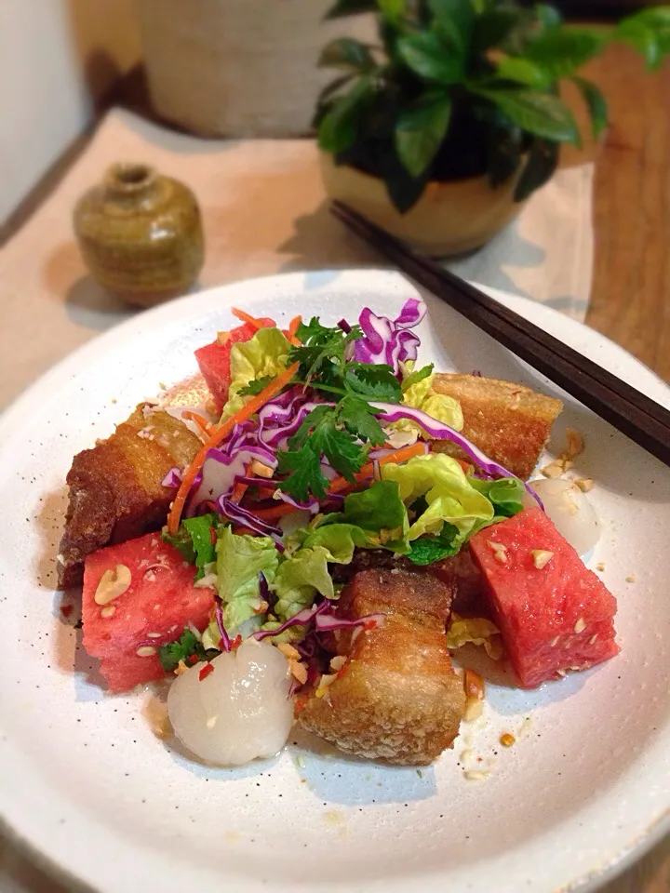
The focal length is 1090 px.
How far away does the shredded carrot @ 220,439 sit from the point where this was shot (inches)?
14.9 in

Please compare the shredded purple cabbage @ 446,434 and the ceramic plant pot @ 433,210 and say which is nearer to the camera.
the shredded purple cabbage

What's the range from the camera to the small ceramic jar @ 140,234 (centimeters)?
49.0 cm

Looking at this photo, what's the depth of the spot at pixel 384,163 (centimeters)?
49.8 cm

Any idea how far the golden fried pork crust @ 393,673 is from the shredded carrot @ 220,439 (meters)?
0.103 m

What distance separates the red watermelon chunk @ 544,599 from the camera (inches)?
13.7 in

